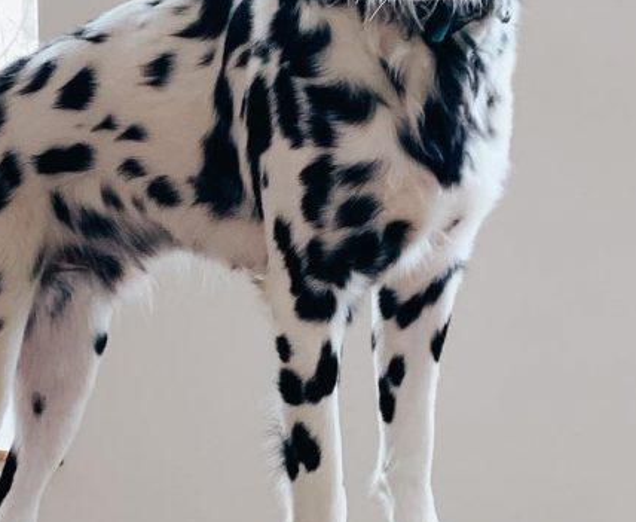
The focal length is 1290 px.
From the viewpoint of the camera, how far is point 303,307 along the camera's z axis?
3.60 feet

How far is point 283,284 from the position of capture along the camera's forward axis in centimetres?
111

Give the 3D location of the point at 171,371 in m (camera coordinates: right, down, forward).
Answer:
(-0.23, 0.17, 2.07)

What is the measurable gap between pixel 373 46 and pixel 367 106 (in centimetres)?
5

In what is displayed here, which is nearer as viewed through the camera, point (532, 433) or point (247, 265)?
point (247, 265)

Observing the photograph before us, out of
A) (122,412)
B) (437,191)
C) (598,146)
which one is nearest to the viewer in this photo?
(437,191)

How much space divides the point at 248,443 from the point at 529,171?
0.61 metres

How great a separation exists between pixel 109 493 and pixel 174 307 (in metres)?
0.34

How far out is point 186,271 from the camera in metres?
1.32

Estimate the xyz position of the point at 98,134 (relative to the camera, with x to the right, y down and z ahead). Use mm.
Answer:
(-197, -114, 1153)

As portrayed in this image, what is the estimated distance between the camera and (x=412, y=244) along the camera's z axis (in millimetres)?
1099

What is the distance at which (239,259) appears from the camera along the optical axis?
3.86ft

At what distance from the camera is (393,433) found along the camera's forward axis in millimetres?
1234

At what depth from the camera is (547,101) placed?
1.77 meters

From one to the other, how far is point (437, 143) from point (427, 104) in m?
0.03

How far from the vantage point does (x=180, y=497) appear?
210 centimetres

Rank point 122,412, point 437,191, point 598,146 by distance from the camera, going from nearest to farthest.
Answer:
point 437,191 < point 598,146 < point 122,412

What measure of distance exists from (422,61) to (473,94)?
0.18 ft

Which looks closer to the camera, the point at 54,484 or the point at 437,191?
the point at 437,191

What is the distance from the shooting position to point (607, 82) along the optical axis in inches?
68.3

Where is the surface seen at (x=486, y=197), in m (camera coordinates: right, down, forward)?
(0.15, -0.06, 1.12)

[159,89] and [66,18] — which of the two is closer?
[159,89]

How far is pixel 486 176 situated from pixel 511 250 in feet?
2.40
